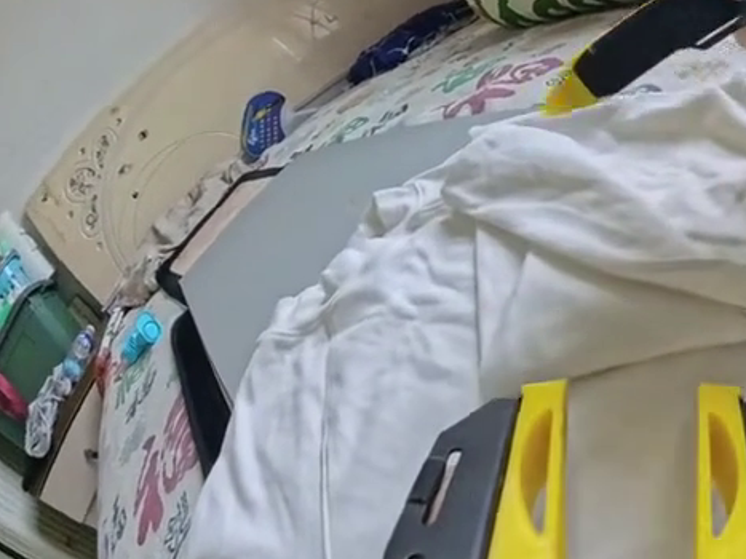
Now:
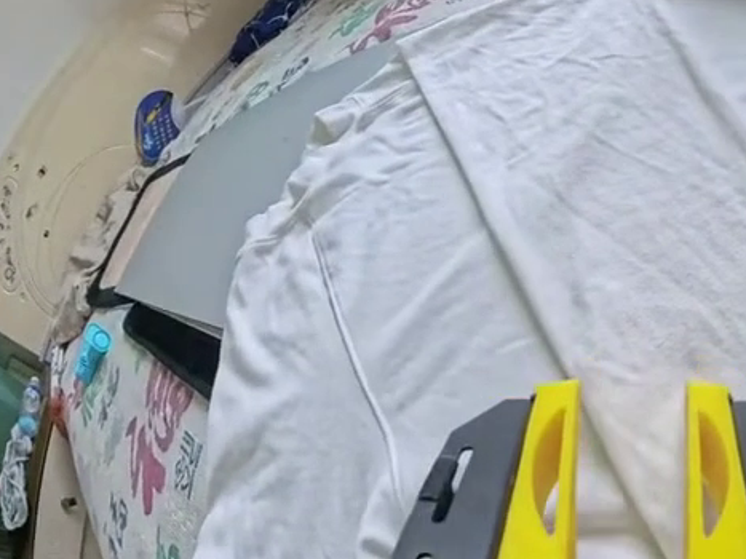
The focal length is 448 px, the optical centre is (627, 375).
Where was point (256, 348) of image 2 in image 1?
[251, 461]
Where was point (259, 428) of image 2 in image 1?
[232, 556]
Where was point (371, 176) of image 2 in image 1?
[398, 302]
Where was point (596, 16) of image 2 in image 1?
[693, 151]
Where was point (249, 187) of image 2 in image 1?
[306, 242]
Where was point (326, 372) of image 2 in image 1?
[300, 540]
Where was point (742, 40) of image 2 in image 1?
out of view
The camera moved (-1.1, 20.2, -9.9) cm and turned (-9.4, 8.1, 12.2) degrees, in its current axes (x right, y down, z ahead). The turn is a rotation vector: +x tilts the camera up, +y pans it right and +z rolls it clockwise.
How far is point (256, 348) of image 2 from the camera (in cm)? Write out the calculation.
Match in image 1: (251, 461)
Lens distortion: too large to triangulate
Depth ≈ 53.4 cm
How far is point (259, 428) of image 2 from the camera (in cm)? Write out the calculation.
Match in image 1: (232, 556)
Lens distortion: too large to triangulate
Depth ≈ 48.5 cm
